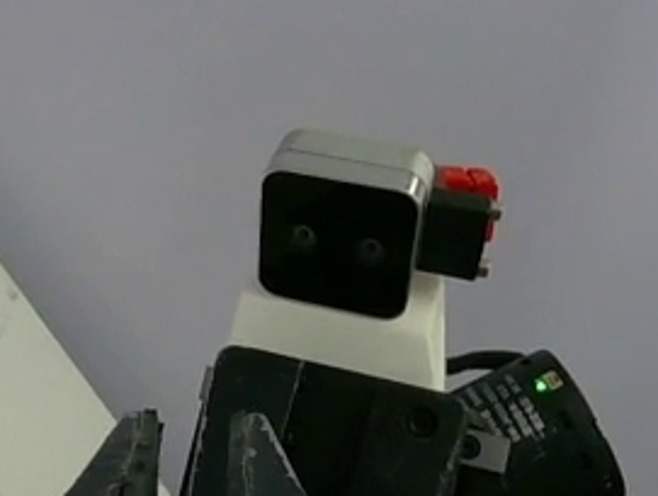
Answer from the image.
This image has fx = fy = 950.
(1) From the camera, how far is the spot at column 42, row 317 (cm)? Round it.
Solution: 89 cm.
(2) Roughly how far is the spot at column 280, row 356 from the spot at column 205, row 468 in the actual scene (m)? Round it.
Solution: 0.03 m.
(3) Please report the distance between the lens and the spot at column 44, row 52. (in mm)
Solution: 879 mm.
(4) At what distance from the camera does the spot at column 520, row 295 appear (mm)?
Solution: 813 mm.
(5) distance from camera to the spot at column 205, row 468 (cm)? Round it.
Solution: 22 cm.
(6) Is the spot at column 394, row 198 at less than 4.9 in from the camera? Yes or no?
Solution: No.
